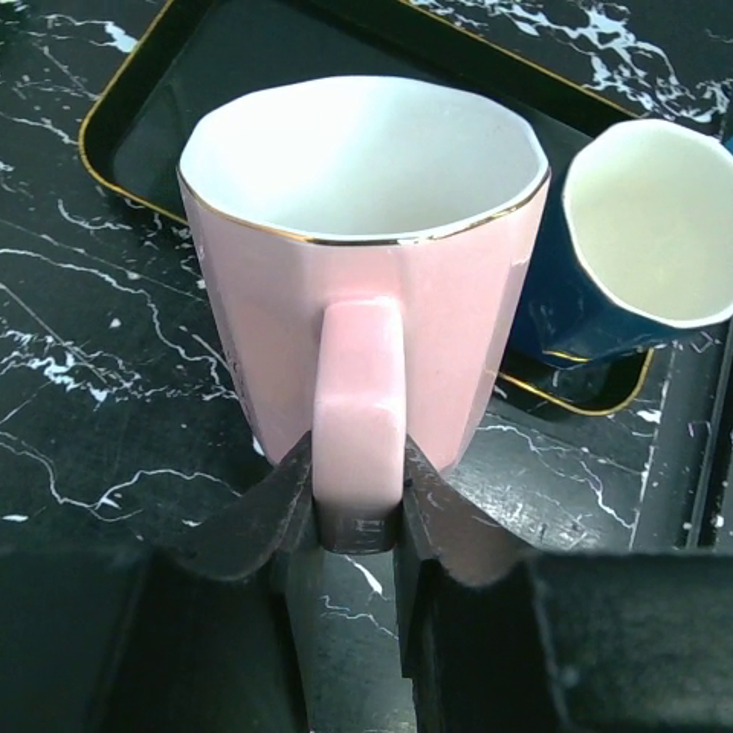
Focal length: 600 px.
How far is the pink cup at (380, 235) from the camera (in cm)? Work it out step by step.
Physical size: about 11.1 cm
Opposite edges: (337, 78), (445, 471)
Size in pixels = sqrt((445 - 337)^2 + (471 - 78)^2) = 408 px
Distance from the camera = focal length * physical size / size in pixels = 600 * 11.1 / 408 = 16.3 cm
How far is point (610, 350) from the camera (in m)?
0.249
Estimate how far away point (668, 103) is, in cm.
37.8
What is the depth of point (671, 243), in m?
0.232
